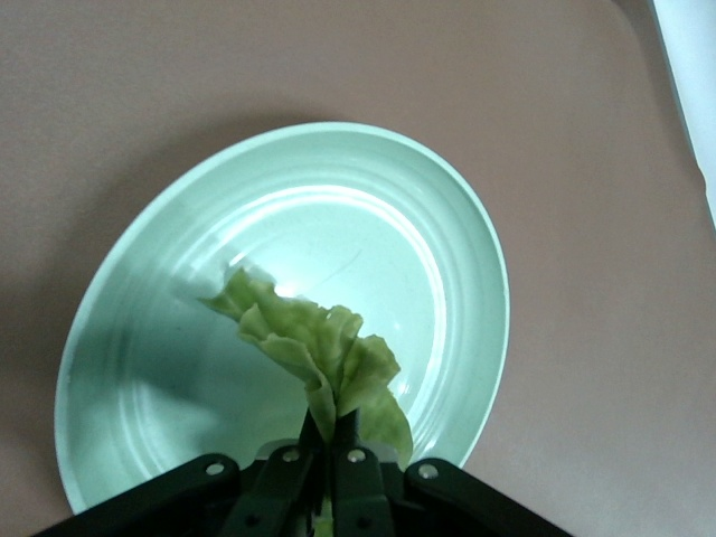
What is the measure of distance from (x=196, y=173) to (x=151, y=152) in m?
0.033

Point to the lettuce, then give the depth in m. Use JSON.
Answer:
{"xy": [317, 347], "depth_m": 0.146}

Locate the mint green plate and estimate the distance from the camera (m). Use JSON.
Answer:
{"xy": [449, 257], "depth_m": 0.215}

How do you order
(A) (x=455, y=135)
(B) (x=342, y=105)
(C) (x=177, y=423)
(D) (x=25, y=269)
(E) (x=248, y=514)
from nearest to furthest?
(E) (x=248, y=514) < (D) (x=25, y=269) < (C) (x=177, y=423) < (B) (x=342, y=105) < (A) (x=455, y=135)

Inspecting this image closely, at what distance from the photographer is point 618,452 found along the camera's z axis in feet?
1.292

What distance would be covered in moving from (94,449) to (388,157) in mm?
144

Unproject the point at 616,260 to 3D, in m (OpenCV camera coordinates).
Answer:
(0.195, -0.010, 0.329)

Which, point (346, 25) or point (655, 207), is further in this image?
point (655, 207)

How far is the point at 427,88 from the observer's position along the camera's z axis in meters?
0.205

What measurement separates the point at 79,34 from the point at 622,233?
1.141 feet

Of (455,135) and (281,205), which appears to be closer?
(281,205)

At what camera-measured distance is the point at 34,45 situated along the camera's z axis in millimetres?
126

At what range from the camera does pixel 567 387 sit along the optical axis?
32.4 cm

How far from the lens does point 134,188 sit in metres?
0.146

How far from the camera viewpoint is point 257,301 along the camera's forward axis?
6.06 inches

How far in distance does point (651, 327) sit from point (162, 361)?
0.402 meters

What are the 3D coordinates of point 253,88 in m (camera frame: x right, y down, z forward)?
(-0.040, -0.069, 0.161)

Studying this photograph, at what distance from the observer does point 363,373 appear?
0.146m

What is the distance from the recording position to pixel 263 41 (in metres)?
0.160
